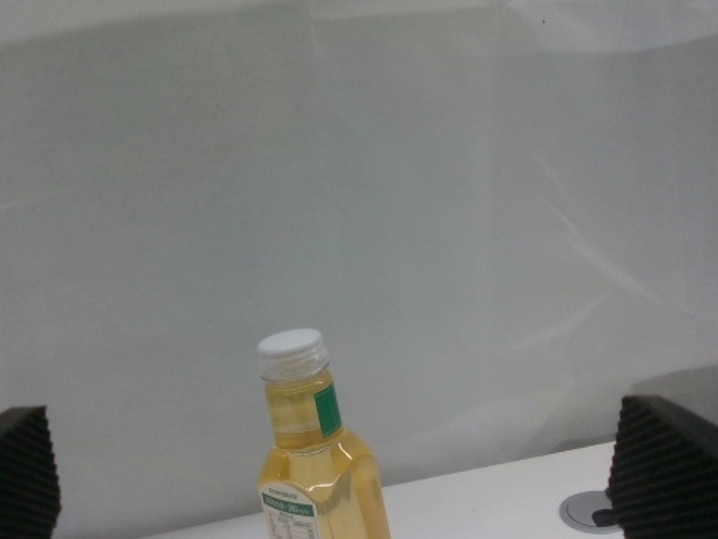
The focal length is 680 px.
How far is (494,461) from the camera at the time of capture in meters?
0.650

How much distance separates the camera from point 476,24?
56.2cm

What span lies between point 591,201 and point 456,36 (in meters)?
0.188

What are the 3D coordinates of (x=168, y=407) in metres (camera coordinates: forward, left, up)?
(0.583, 0.166, -0.121)

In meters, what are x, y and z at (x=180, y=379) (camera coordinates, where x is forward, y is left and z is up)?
(0.579, 0.155, -0.095)

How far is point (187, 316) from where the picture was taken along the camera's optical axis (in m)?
0.569

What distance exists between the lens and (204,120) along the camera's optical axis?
1.771 feet

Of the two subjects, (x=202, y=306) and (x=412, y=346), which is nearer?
(x=202, y=306)

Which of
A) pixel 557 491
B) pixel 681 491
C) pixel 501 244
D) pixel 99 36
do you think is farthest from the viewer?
pixel 501 244

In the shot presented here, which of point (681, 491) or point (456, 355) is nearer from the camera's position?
point (681, 491)

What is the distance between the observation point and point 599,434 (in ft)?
2.178

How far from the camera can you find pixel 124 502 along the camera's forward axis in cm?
59.4

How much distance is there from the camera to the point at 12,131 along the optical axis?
0.518 meters

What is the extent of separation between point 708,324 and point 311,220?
1.267 ft

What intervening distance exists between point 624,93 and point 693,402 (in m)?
0.300

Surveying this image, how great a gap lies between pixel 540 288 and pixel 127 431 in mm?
388

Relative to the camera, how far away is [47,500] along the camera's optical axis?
110 mm
